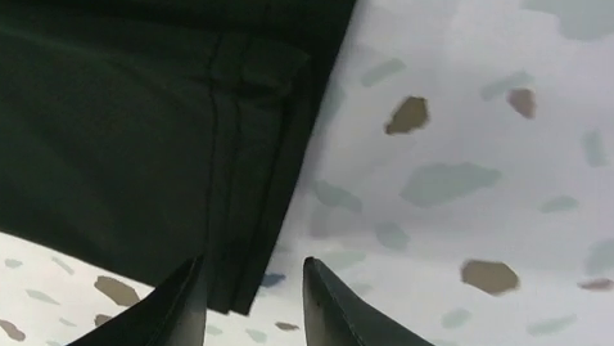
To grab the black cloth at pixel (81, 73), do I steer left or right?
left

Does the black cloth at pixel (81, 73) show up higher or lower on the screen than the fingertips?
higher

